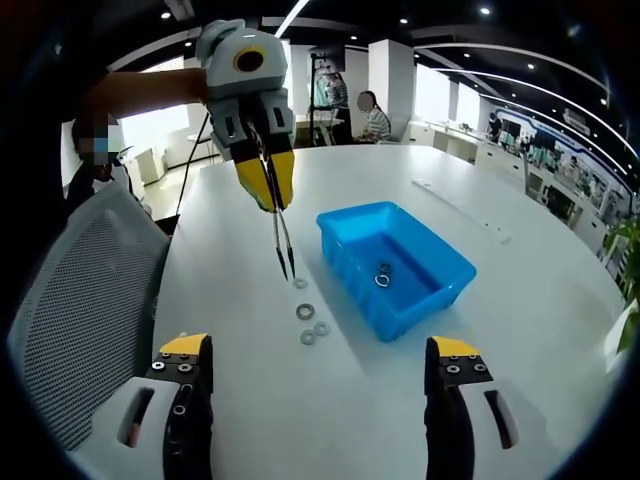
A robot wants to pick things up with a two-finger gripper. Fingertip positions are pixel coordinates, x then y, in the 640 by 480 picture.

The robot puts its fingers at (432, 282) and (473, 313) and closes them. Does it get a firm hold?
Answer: Yes

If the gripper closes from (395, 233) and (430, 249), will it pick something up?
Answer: No

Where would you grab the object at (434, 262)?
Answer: [[410, 303], [432, 334]]

